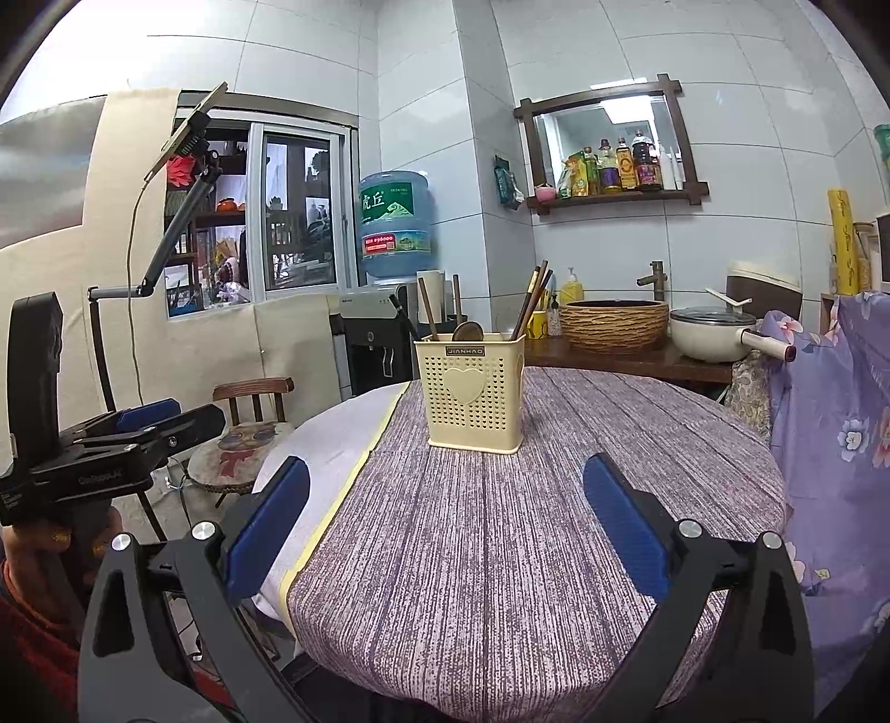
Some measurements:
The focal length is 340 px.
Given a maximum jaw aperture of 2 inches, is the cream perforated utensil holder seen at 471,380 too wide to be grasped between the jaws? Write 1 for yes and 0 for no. 1
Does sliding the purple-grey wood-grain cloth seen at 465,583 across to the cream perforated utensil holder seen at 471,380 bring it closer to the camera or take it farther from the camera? farther
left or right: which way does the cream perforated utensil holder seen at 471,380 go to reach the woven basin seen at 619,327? right
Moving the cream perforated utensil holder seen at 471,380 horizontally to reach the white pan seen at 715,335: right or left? right
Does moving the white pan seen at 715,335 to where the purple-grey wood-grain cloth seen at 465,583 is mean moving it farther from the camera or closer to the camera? closer
